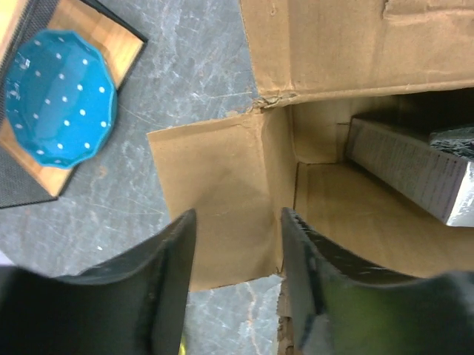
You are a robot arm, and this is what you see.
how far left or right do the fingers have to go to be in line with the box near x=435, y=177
Right by 12.8 centimetres

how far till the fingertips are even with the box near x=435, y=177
3.9 centimetres

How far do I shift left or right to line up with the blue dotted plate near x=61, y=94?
Left by 26.5 centimetres

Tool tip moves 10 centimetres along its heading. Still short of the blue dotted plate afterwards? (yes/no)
Yes

